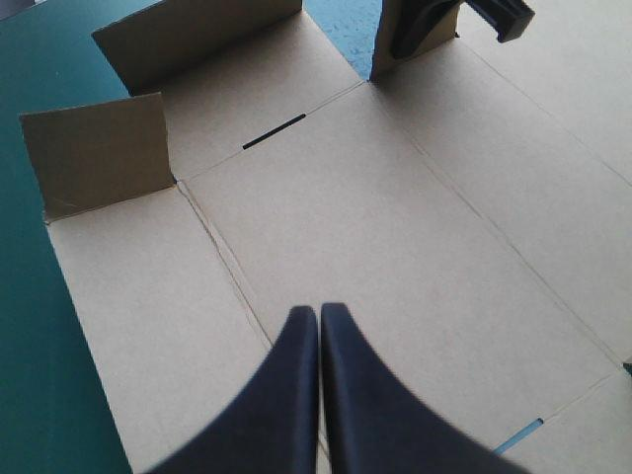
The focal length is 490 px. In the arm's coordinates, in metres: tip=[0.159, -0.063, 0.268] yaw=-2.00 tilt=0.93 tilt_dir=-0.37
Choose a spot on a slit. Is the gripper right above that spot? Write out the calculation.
Slit: at (267, 135)
Where the gripper would land: (347, 446)
Error right in the image: about -0.053 m
Error up in the image: about 0.238 m
Image right, in the arm's axes = (cos(yaw), sin(yaw)) = (cos(-2.00), sin(-2.00)) = (-0.416, -0.909)
Image up, in the arm's axes = (-sin(yaw), cos(yaw)) = (0.909, -0.416)
Move = error right * image right + error up * image up = -0.053 * (-0.416, -0.909) + 0.238 * (0.909, -0.416) = (0.238, -0.051) m
Target = tip + move = (0.159, -0.063) + (0.238, -0.051) = (0.397, -0.114) m
Distance to move = sqrt(0.238^2 + (-0.051)^2) = 0.243 m
Lined up (within 0.02 m)? 0.243 >= 0.02, so no
